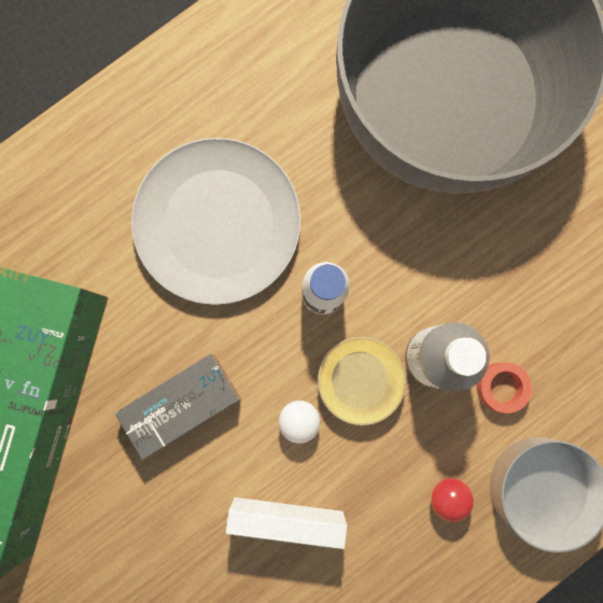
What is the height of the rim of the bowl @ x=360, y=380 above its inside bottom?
~1.9 centimeters
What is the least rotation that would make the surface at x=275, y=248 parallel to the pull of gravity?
~63°
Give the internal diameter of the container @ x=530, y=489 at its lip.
~9.7 centimeters
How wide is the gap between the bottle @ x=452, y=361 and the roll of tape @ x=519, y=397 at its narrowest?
~1.8 centimeters
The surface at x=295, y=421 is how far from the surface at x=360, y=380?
~8.1 centimeters
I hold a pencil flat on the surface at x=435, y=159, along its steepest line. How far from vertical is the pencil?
~90°
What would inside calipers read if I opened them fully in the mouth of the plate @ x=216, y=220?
~16.4 centimeters
